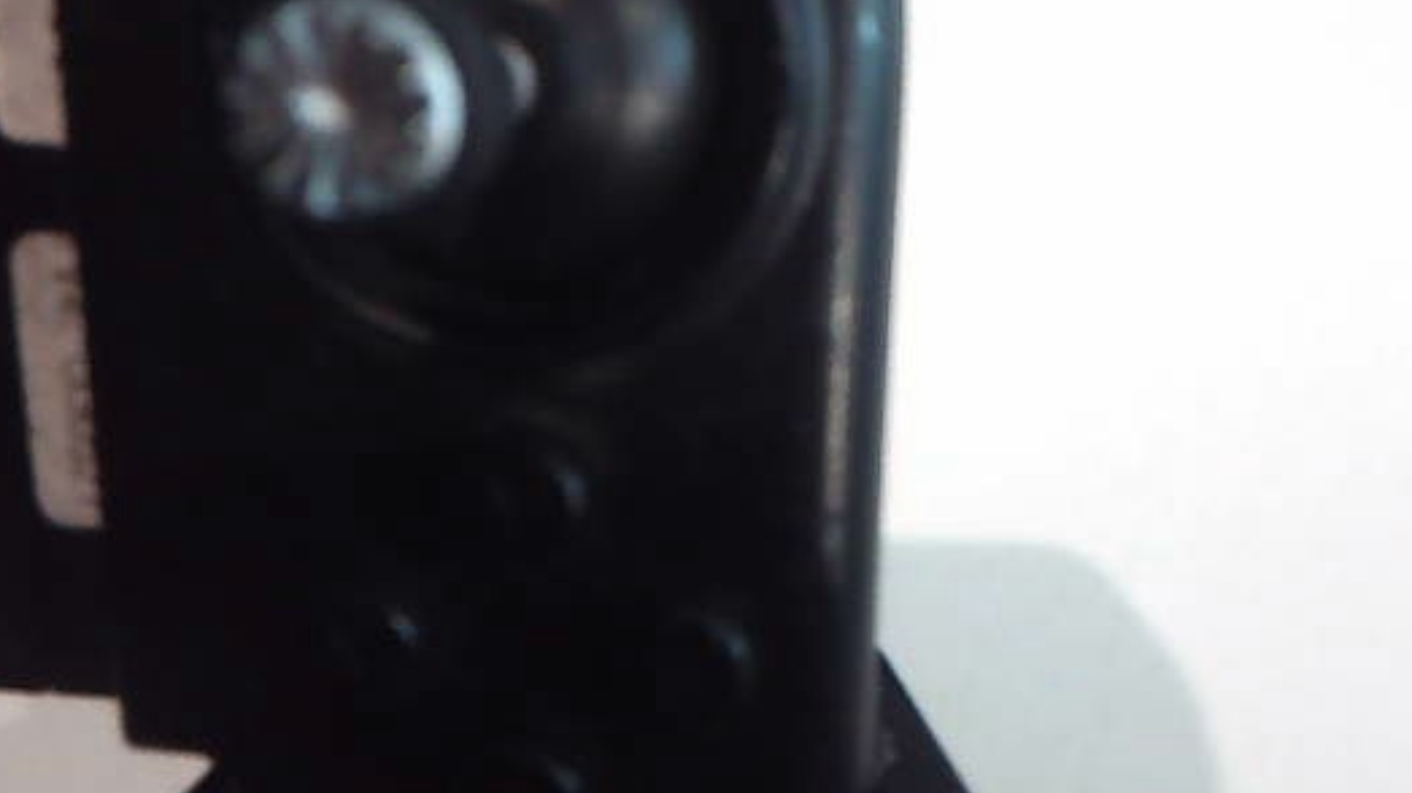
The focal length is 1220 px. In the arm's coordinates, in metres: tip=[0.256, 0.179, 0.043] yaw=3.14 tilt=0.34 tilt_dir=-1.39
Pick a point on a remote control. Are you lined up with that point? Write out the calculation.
Remote control: at (487, 268)
Spot straight below the gripper: (600, 710)
Gap right in the image ≈ -0.003 m
Gap up in the image ≈ 0.040 m
Image right, in the arm's axes = (cos(yaw), sin(yaw)) = (cos(3.14), sin(3.14)) = (-1.000, 0.002)
Image up, in the arm's axes = (-sin(yaw), cos(yaw)) = (-0.002, -1.000)
Move = gap right × image right + gap up × image up = -0.003 × (-1.000, 0.002) + 0.040 × (-0.002, -1.000) = (0.003, -0.040) m
New position = tip + move = (0.256, 0.179) + (0.003, -0.040) = (0.259, 0.139) m
Length of the move = √(0.003² + (-0.040)²) = 0.040 m
Lined up (within 0.02 m)? 0.040 ≥ 0.02, so no
